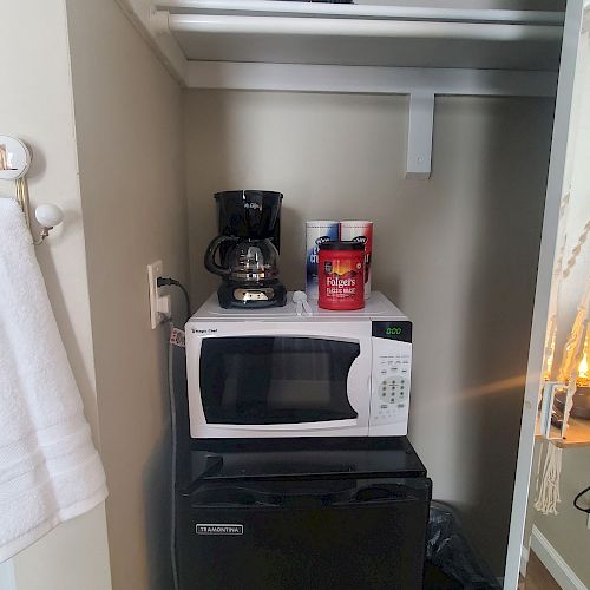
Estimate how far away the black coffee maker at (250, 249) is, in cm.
105.9
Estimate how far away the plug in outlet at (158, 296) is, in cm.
92.3
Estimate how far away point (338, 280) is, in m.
0.990
